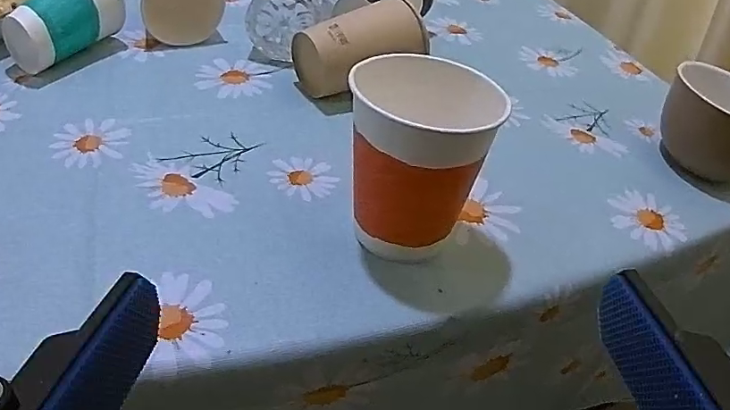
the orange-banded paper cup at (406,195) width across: 6.2 cm
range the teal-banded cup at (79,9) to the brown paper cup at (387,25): 24.5 cm
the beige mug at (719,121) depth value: 35.6 cm
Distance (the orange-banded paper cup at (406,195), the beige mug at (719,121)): 26.1 cm
